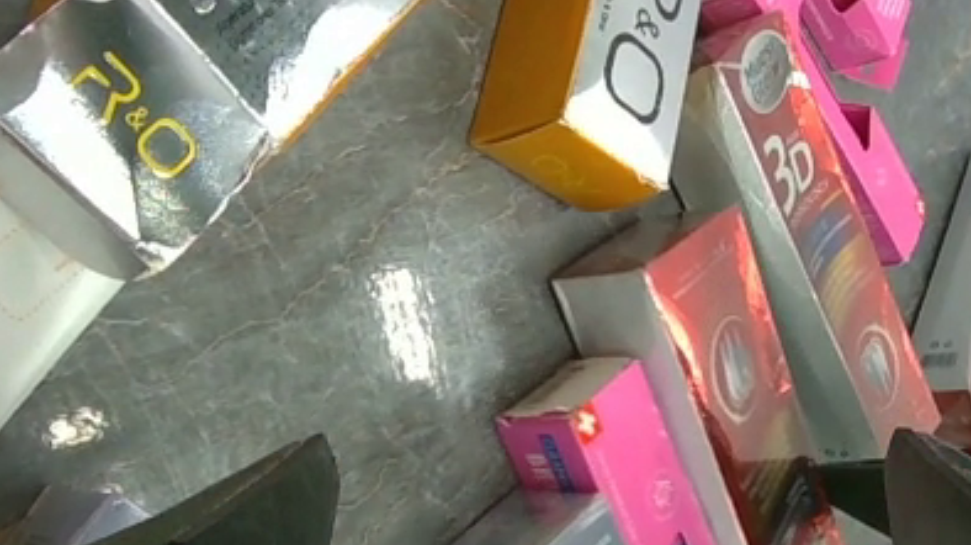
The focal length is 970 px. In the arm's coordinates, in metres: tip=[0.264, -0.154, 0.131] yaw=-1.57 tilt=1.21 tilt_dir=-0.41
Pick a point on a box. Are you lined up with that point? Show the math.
Box: pixel (186, 53)
Where the gripper would land if lowered vertically: (323, 464)
Offset right in the picture ≈ -0.037 m
Offset up in the picture ≈ 0.081 m
Picture right, in the arm's axes = (cos(yaw), sin(yaw)) = (cos(-1.57), sin(-1.57)) = (0.001, -1.000)
Picture up, in the arm's axes = (-sin(yaw), cos(yaw)) = (1.000, 0.001)
Move = offset right × picture right + offset up × picture up = -0.037 × (0.001, -1.000) + 0.081 × (1.000, 0.001) = (0.081, 0.037) m
Goal = tip + move = (0.264, -0.154) + (0.081, 0.037) = (0.345, -0.117) m
Distance to move = √(0.081² + 0.037²) = 0.089 m
Lined up (within 0.02 m)? 0.089 ≥ 0.02, so no
